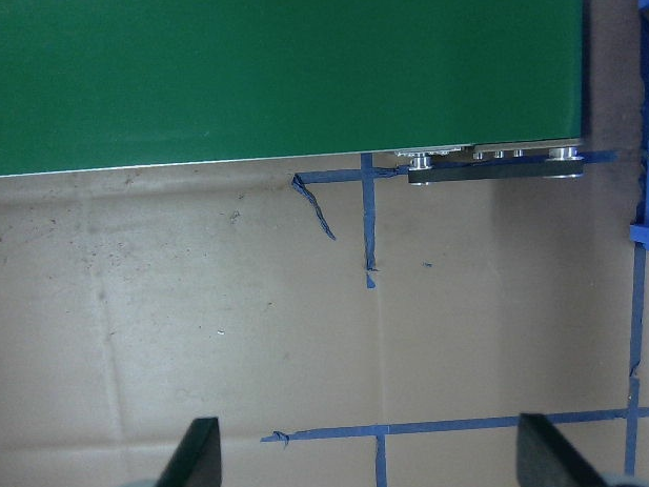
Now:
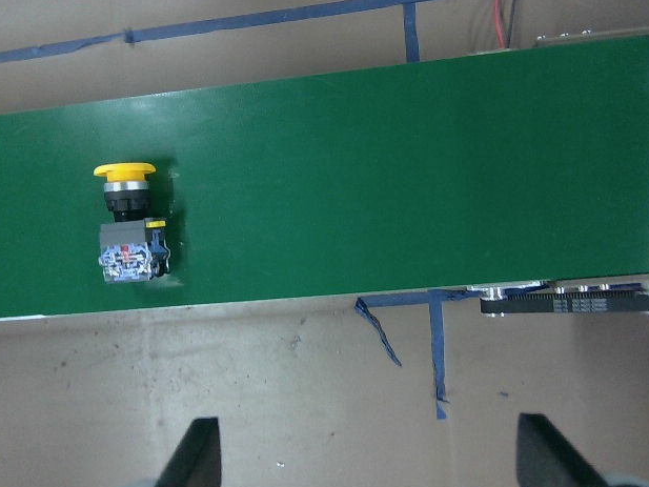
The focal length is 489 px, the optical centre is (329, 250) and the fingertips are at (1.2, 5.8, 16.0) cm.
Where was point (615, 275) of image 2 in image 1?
[528, 140]
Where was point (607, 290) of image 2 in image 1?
[520, 156]
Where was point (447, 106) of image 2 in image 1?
out of view
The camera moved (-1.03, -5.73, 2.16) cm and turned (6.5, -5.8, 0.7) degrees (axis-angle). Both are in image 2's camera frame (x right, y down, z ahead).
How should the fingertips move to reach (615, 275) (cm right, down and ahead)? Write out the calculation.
In image 1: (528, 140)
Lens distortion: small
With the camera's turn undone = (528, 140) rotated by (-6.5, 5.8, -0.7) degrees = (583, 191)
Shift in y = 191 - 275 = -84 px
Pixels from centre = 191 - 250 = -59 px
Depth = (focal length * move down - pixels from centre * move ahead) / shift = (489 * (-5.73) - (-59) * 2.16) / (-84) = (-2801.97 - (-127.44)) / (-84) = -2674.53 / (-84) = 31.8 cm
Right of the camera = (x - centre x) * depth / focal length = (615 - 329) * 31.8 / 489 = 18.6 cm
Down from the camera = (y - centre y) * depth / focal length = (275 - 250) * 31.8 / 489 = 1.6 cm
Offset = (right, down, depth) - fingertips = (18.6, 1.6, 31.8) - (1.2, 5.8, 16.0) = (17.4, -4.2, 15.8) cm
Between the fingers? no
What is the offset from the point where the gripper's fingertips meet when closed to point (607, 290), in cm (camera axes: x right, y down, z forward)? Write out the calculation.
In image 1: (520, 156)
Lens distortion: small
With the camera's turn undone = (520, 156) rotated by (-6.5, 5.8, -0.7) degrees = (575, 207)
Shift in y = 207 - 290 = -83 px
Pixels from centre = 207 - 250 = -43 px
Depth = (focal length * move down - pixels from centre * move ahead) / shift = (489 * (-5.73) - (-43) * 2.16) / (-83) = (-2801.97 - (-92.88)) / (-83) = -2709.09 / (-83) = 32.6 cm
Right of the camera = (x - centre x) * depth / focal length = (607 - 329) * 32.6 / 489 = 18.5 cm
Down from the camera = (y - centre y) * depth / focal length = (290 - 250) * 32.6 / 489 = 2.7 cm
Offset = (right, down, depth) - fingertips = (18.5, 2.7, 32.6) - (1.2, 5.8, 16.0) = (17.3, -3.1, 16.6) cm
Between the fingers? no
